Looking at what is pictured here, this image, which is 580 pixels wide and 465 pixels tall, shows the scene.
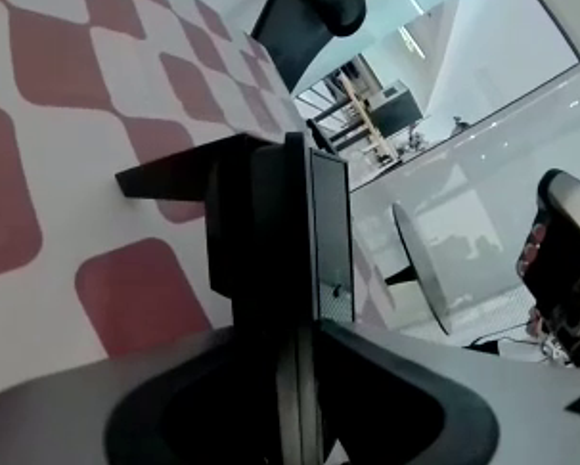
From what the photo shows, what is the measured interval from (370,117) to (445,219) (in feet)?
3.960

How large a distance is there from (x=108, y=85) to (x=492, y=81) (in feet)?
8.754

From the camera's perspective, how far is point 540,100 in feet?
4.487

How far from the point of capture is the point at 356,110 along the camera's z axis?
8.055 feet

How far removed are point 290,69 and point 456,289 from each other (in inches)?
78.11

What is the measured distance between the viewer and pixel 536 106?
139.5 centimetres

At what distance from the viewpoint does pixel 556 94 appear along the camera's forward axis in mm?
1313

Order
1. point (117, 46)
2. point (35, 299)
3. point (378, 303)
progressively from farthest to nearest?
point (378, 303) → point (117, 46) → point (35, 299)

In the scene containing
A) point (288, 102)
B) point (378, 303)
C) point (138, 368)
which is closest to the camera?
point (138, 368)

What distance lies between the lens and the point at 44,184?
11.3 centimetres

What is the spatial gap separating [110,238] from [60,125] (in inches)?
2.72

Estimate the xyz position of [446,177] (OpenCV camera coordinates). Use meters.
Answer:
(1.079, -0.356, 1.810)

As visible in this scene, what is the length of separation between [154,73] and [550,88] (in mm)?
2221

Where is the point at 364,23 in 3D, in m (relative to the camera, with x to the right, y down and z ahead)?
(0.463, -1.266, 1.454)

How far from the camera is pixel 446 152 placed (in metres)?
1.742

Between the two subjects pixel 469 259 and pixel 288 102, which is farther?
pixel 469 259

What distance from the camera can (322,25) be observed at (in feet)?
2.969

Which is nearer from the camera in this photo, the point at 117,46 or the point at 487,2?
the point at 117,46

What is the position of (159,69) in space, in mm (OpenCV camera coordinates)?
(-117, -141, 218)

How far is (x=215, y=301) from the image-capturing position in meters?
0.180

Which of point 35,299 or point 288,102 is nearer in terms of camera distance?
point 35,299

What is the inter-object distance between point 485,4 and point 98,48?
8.511 ft

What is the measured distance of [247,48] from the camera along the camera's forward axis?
1.459 ft
